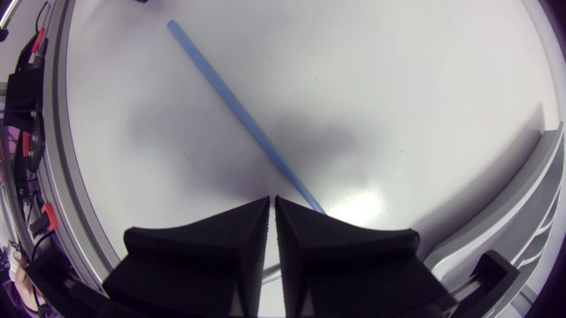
(1) In this picture, how far from the camera is the spot at (133, 101) (millimeters)?
Solution: 122
(2) Need the closer of the spot at (206, 275) and the spot at (286, 101) to the camera.
Solution: spot at (206, 275)
(3) Measure how far the spot at (371, 126) and the spot at (251, 39) are from each other. Use millimeters.
Solution: 90
(4) Could you estimate how far the spot at (371, 126) is from the camera (millimeters)?
Solution: 109
(5) distance from the spot at (298, 34) to the spot at (286, 101) (millimeters)?
Solution: 43
